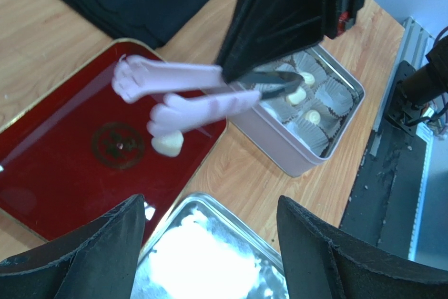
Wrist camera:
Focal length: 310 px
**Question:** Is the red tray seen at 33,171 left or right of the gripper, and by how much? Measure in centimeters. Round it.
**Answer:** left 17 cm

**Question:** how far is the hand from the round gold emblem seen at 117,145 at the finger tips
Measure in centimeters. Round it.
**Answer:** 21 cm

**Question:** How far am I from the silver lid seen at 204,271, measured at the fingertips? Measure in centimeters. Round it.
**Answer:** 19 cm

**Question:** Along the gripper's pointing direction, how far is the fingertip plane from the red tray seen at 33,171? Measure in centimeters. Round it.
**Answer:** 10 cm

